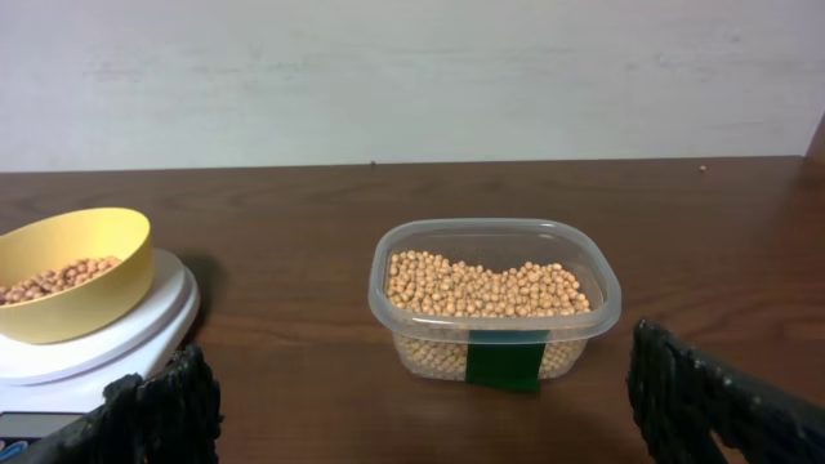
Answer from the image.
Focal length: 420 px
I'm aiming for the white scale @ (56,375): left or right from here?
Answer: Left.
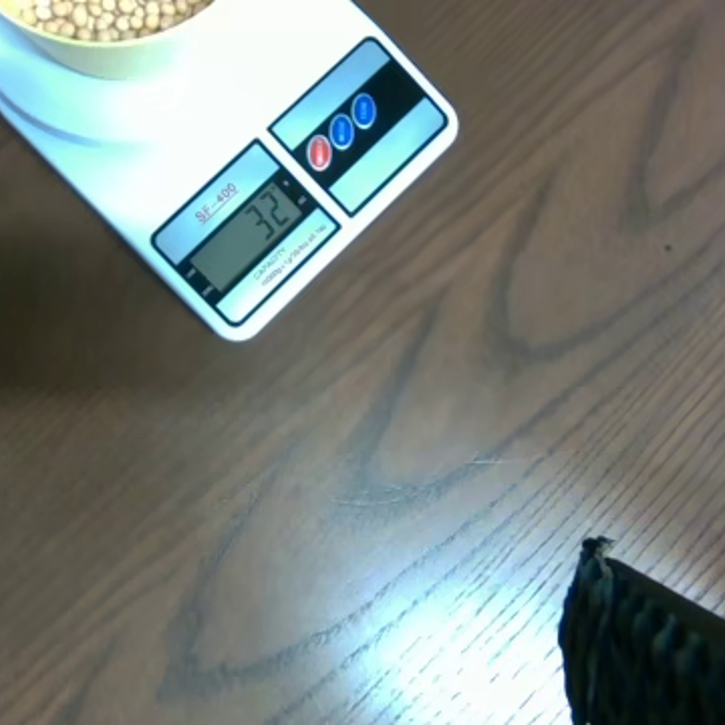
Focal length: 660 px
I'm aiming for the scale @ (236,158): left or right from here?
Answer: Left.
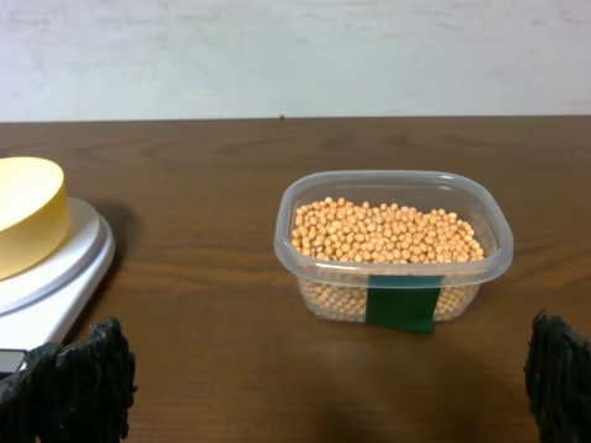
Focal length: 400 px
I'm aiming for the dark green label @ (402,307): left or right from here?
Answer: Right.
